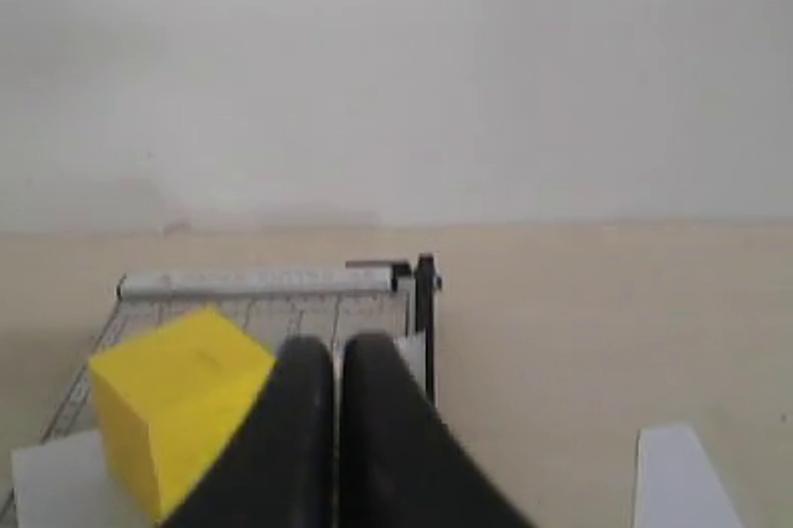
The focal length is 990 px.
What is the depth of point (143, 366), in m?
0.413
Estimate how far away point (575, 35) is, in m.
0.641
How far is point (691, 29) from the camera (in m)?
0.631
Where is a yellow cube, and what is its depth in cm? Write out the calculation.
Pixel: (173, 392)
Opposite edges: (108, 465), (224, 319)
Size in the image = √((224 - 108)² + (465 - 319)²) = 186 px
True size ≈ 7.8 cm
Depth = focal length · true size / size in the image = 990 · 7.8 / 186 = 41.5 cm
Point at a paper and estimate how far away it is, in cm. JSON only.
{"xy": [79, 522], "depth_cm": 41.3}
